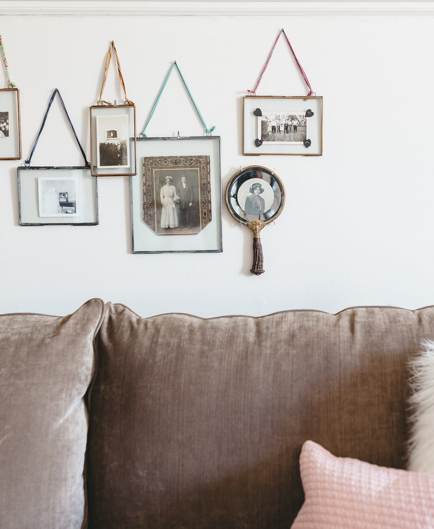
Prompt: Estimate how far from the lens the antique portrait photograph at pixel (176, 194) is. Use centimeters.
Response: About 137.9 centimeters.

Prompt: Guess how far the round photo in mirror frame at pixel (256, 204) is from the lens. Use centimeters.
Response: 137.4 centimeters.

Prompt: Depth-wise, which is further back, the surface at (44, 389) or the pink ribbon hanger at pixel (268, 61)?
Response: The pink ribbon hanger at pixel (268, 61), I'd say.

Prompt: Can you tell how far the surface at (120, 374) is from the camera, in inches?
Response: I'd estimate 42.4 inches.

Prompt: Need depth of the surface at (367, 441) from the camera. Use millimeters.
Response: About 1011 millimeters from the camera.

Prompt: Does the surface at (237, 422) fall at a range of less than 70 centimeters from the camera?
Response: No

